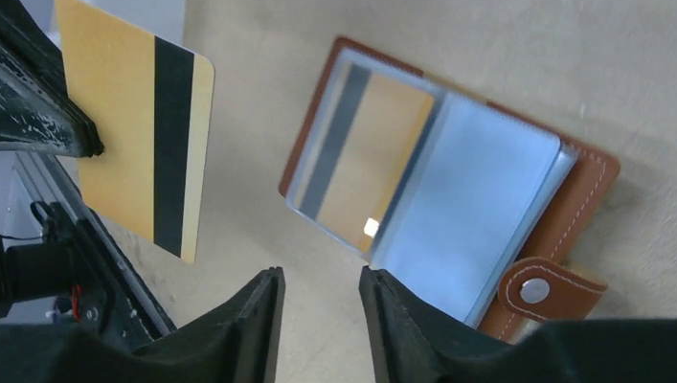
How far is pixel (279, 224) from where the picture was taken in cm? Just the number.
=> 27.7
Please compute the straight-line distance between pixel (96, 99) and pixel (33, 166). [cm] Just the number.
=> 59.2
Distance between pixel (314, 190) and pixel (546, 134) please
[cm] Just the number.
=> 11.2
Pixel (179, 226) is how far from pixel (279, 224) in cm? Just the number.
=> 13.4
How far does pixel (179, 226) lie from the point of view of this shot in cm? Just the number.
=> 14.5
